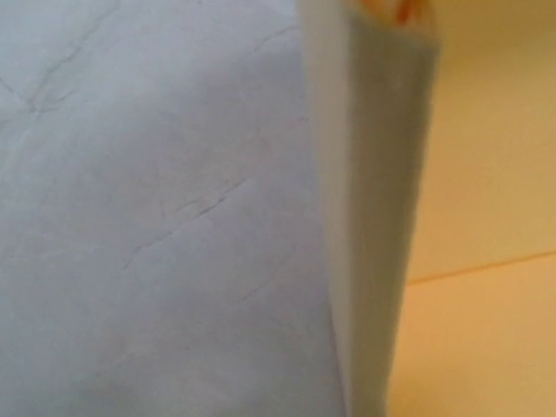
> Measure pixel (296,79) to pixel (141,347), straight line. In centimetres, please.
Straight line: 8.9 centimetres.
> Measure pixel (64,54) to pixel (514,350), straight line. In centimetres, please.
Straight line: 16.2 centimetres.
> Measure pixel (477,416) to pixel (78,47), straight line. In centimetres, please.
Straight line: 16.3 centimetres.
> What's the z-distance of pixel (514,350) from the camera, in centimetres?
Somewhere near 11.8 centimetres.
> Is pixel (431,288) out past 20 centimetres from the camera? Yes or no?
no
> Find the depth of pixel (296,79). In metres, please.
0.167 metres or so.
